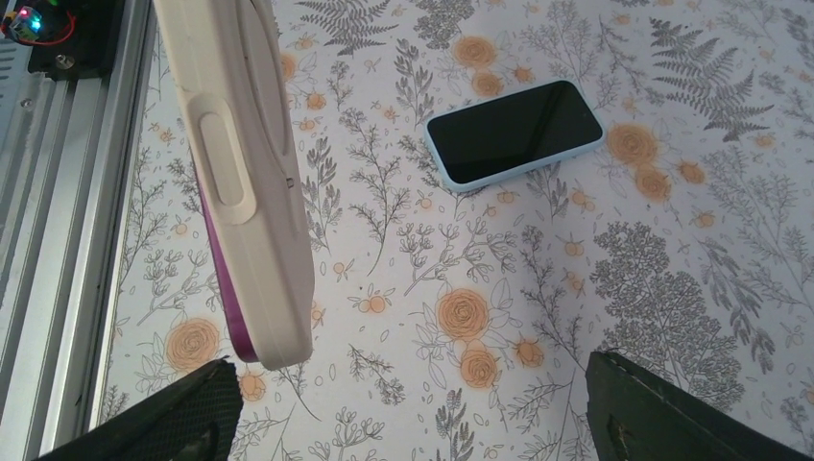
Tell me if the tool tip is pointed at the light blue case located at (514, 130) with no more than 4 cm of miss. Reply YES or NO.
NO

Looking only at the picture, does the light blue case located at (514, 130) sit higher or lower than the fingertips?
higher

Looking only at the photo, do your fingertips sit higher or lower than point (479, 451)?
higher

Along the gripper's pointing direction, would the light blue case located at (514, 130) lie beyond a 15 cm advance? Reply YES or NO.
YES

